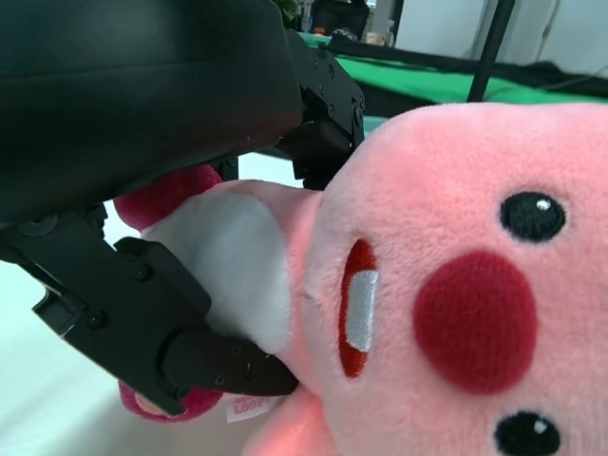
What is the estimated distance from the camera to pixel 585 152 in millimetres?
60

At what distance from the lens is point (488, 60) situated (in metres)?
0.647

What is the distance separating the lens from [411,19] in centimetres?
187.0

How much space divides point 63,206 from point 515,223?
0.243 feet

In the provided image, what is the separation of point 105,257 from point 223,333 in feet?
0.120

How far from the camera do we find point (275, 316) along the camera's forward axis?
8.8cm

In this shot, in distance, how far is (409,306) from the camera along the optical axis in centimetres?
6.5

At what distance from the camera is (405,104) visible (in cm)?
90.0

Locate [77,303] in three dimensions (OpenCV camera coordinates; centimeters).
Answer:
(-4.4, 1.4, 7.0)

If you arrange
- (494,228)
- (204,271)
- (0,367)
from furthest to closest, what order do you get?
1. (0,367)
2. (204,271)
3. (494,228)

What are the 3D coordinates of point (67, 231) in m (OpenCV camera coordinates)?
(-0.044, 0.001, 0.069)

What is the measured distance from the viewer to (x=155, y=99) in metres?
0.060

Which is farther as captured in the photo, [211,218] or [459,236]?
[211,218]

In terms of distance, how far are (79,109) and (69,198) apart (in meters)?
0.015

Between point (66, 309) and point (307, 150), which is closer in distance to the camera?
point (66, 309)

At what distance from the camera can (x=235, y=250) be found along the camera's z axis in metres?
0.094

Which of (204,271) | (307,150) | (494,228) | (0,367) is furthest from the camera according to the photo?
(0,367)

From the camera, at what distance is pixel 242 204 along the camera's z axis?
0.322ft

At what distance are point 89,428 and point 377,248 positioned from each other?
0.147 metres

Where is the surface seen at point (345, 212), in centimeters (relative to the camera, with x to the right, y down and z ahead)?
(0.7, -0.3, 7.6)

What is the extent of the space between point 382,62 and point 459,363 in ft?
3.282

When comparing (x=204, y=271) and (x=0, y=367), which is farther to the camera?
(x=0, y=367)

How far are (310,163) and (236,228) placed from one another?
46 mm
